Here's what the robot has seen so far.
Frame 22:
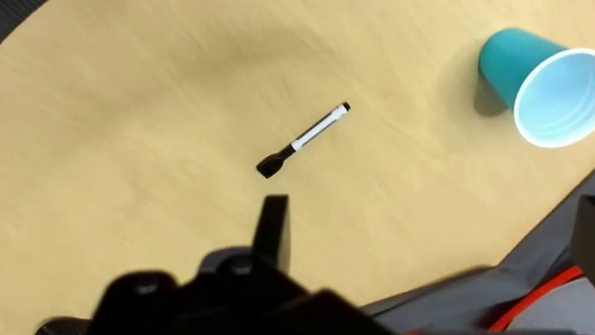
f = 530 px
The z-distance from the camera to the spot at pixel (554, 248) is 27.8 inches.
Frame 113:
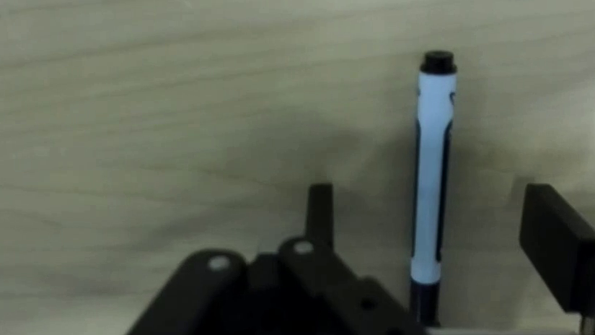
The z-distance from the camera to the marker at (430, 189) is 6.2 inches.
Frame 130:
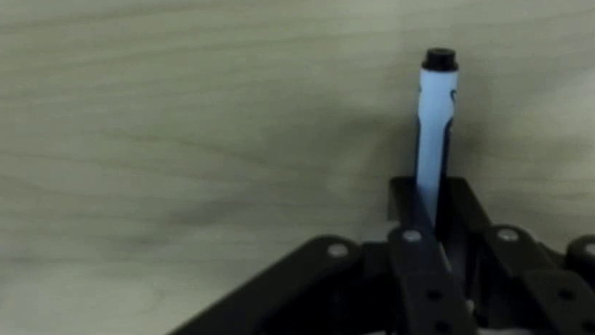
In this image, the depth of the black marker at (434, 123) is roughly 5.7 inches.
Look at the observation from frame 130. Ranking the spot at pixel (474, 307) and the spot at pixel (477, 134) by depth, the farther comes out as the spot at pixel (477, 134).
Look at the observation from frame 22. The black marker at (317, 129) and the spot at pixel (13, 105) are 11.5 inches apart.
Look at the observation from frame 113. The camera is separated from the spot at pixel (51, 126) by 5.9 inches.
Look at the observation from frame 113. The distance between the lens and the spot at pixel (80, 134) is 6.0 inches.
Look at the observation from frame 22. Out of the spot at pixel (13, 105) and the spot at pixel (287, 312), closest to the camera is the spot at pixel (287, 312).
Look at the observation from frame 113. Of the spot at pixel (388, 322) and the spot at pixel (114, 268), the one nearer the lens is the spot at pixel (388, 322).
